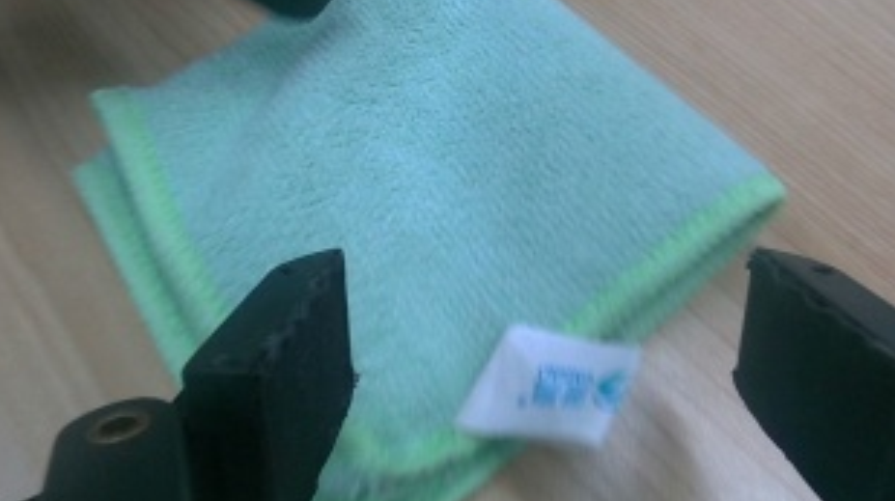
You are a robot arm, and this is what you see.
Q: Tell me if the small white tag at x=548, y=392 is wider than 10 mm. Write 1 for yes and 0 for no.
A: 1
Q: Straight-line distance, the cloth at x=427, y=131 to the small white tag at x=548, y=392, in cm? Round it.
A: 7
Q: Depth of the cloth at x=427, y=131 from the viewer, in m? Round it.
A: 0.15
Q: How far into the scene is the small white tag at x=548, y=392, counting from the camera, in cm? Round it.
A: 12
